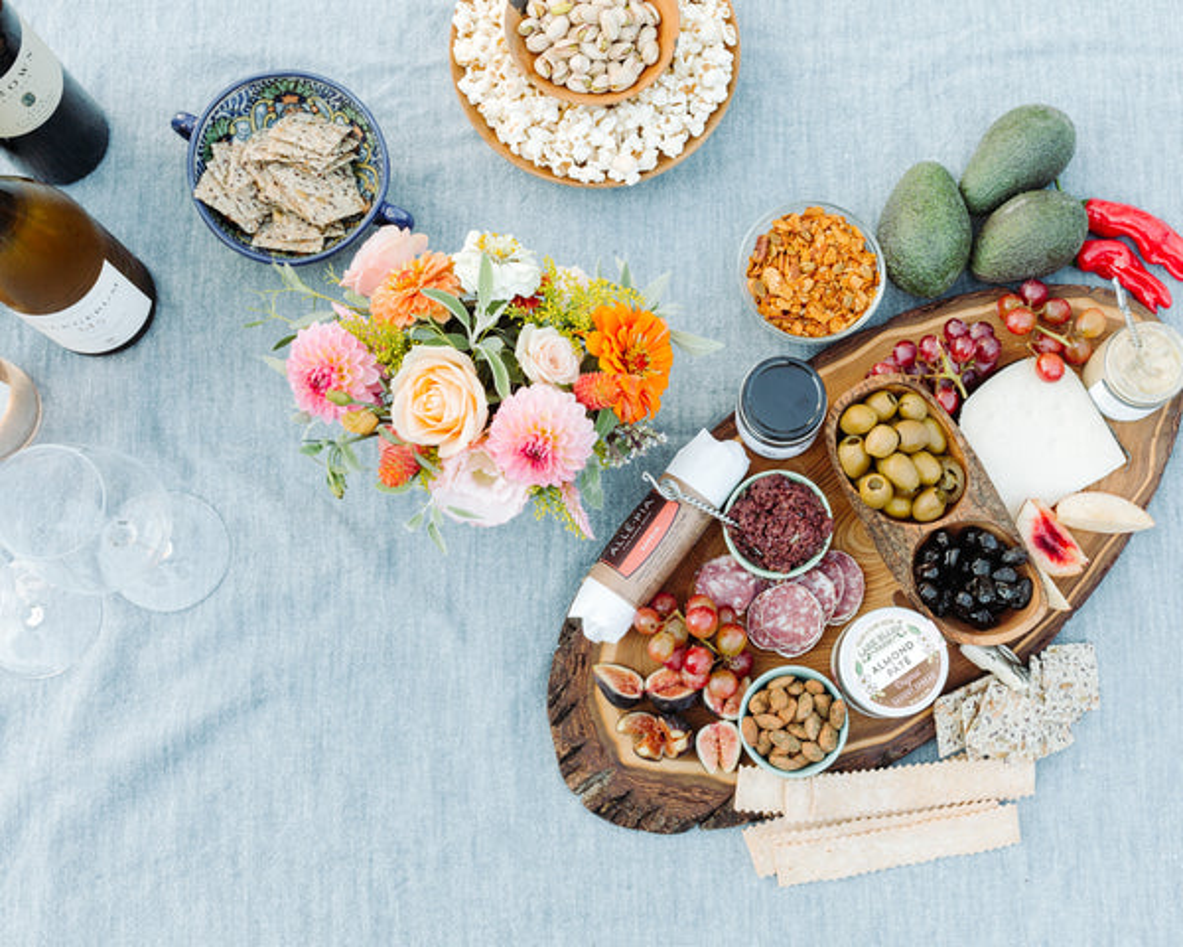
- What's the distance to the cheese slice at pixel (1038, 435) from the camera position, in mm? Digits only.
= 793
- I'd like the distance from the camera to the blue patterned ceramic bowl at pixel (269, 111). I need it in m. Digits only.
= 0.807
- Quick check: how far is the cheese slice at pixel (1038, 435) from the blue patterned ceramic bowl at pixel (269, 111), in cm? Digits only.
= 56.2
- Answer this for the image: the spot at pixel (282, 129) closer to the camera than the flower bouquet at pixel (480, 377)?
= No
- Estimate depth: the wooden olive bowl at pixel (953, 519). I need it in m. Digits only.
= 0.742
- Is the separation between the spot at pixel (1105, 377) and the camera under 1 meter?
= Yes
